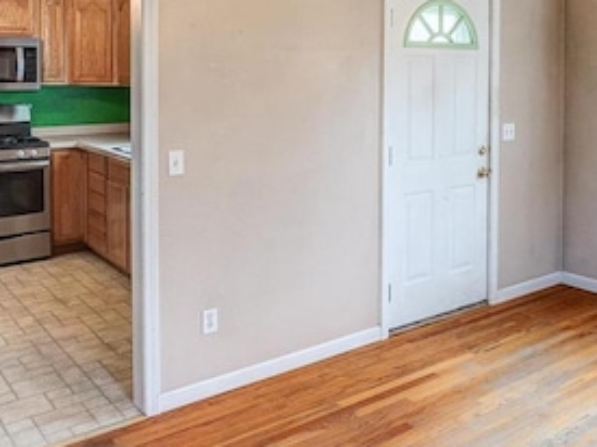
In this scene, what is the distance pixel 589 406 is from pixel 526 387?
335mm

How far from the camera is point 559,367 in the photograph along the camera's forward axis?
3.71 metres

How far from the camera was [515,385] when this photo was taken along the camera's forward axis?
357 cm

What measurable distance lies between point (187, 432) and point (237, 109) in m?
1.46

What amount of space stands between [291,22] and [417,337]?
75.8 inches

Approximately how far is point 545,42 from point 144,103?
2803 mm

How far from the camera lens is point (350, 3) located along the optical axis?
382 centimetres

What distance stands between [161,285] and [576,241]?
2945mm

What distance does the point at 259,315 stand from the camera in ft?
12.6

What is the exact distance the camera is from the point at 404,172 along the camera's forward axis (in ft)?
14.0

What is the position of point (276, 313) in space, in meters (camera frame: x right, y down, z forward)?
(-0.09, 0.45, 3.88)

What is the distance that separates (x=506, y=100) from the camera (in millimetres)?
4600

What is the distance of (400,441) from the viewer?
314cm

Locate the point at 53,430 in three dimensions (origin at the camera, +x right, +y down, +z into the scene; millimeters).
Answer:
(-1005, 862, 3471)

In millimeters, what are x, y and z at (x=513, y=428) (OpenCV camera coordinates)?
(938, 890, 3158)

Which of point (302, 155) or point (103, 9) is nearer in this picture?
point (302, 155)

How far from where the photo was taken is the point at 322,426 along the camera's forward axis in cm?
333

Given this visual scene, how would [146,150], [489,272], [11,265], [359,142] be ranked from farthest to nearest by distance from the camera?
1. [11,265]
2. [489,272]
3. [359,142]
4. [146,150]

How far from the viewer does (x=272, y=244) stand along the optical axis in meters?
3.81

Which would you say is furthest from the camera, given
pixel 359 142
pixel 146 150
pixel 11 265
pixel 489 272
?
pixel 11 265

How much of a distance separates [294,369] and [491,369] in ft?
3.36

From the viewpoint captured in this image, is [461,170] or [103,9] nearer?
[461,170]

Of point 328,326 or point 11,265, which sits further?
point 11,265
